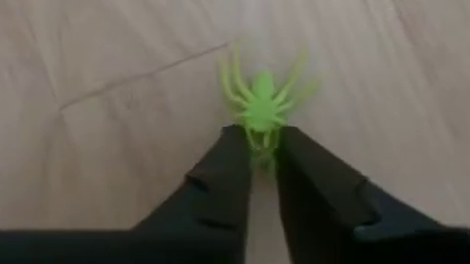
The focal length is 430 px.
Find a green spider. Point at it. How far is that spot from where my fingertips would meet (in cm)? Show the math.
Where the fingertips would meet: pixel (256, 145), depth ≈ 10.9 cm
Green spider: pixel (262, 107), depth ≈ 11.7 cm
Ahead = object depth - fingertip depth = 11.7 - 10.9 = 0.8 cm
Right of the fingertips ≈ 0.2 cm
Down from the fingertips ≈ -0.9 cm
Total distance = √(ahead² + right² + down²) = √(0.8² + 0.2² + (-0.9)²) = 1.2 cm
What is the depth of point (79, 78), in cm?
12.0
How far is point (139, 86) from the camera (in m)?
0.121
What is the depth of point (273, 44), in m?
0.124
